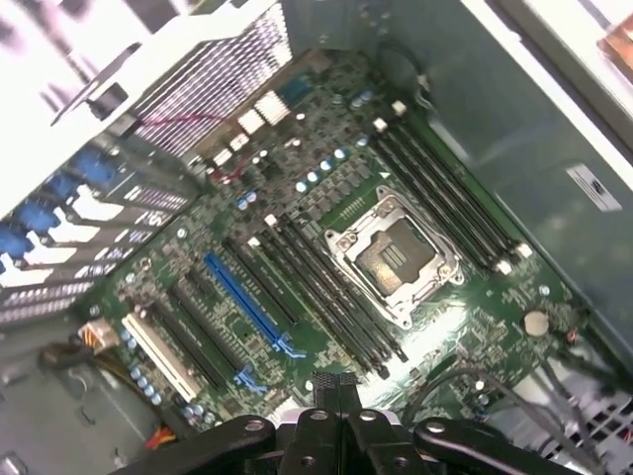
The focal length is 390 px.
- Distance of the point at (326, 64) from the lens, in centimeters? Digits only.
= 29.8
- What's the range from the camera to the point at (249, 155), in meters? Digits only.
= 0.324
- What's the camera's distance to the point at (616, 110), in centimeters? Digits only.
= 16.6
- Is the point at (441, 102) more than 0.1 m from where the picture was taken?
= Yes.
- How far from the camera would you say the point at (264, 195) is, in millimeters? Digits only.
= 324
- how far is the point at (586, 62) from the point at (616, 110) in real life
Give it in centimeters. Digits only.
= 2.4
